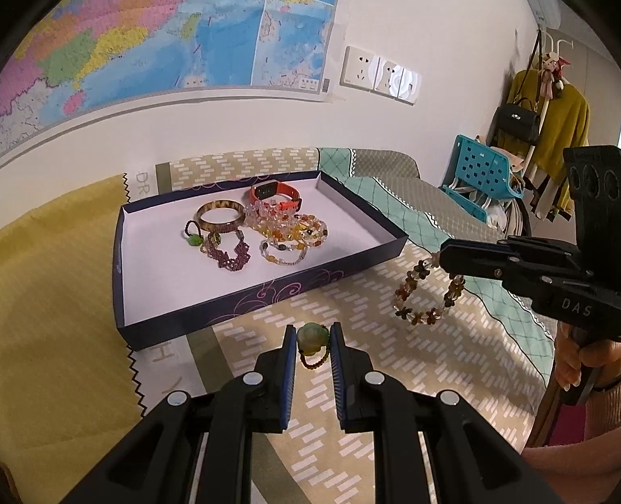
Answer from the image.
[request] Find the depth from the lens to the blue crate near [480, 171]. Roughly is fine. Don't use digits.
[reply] Seventy centimetres.
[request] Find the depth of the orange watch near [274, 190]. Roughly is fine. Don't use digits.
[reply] Thirty-four centimetres.
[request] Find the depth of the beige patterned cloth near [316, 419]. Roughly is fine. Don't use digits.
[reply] Fourteen centimetres.
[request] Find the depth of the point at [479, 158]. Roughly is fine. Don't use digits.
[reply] Sixty-eight centimetres.
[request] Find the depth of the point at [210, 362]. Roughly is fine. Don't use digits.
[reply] Fifteen centimetres.
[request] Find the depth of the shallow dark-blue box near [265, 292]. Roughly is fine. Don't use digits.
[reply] Nineteen centimetres.
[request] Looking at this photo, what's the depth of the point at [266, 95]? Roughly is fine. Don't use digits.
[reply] Thirty-five centimetres.
